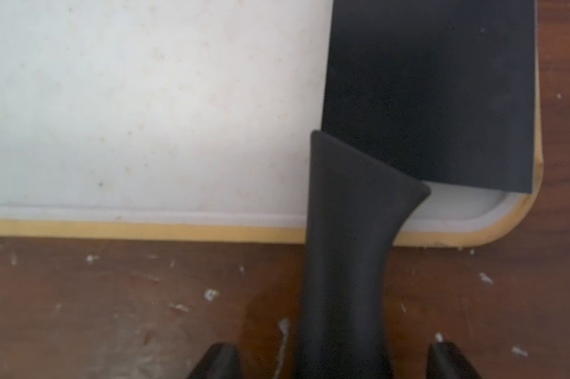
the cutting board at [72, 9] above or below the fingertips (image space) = above
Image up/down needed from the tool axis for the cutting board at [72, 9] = up
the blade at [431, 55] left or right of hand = right
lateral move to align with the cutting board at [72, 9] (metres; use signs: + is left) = 0.08
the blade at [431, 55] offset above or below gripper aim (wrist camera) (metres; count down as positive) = -0.06
